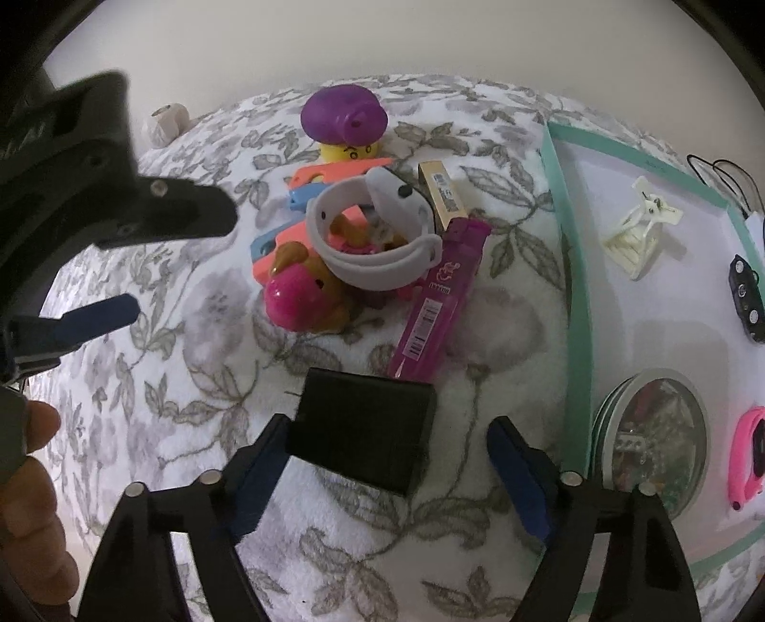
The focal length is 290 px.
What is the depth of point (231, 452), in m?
0.132
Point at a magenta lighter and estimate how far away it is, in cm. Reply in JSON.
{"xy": [439, 297], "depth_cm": 12.3}
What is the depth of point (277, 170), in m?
0.222
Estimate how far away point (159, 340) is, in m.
0.171
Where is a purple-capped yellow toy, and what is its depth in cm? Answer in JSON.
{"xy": [345, 120], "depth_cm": 15.0}
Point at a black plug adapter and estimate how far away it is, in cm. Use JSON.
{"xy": [362, 430], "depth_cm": 10.2}
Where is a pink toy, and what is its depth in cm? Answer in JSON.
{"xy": [296, 303], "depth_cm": 12.4}
